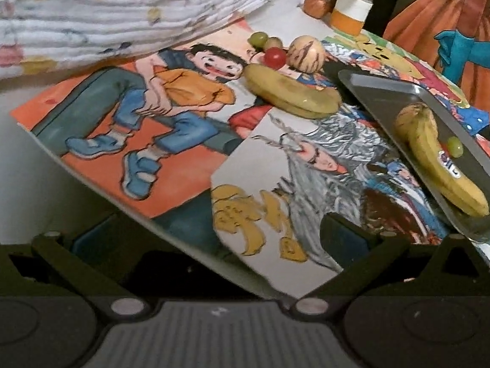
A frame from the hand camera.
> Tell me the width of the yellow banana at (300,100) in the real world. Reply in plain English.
32 millimetres, roughly.
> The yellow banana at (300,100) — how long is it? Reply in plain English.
Maybe 100 millimetres.
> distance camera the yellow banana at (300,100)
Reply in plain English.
Roughly 291 millimetres.
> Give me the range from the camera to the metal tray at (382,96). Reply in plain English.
It's about 416 millimetres away.
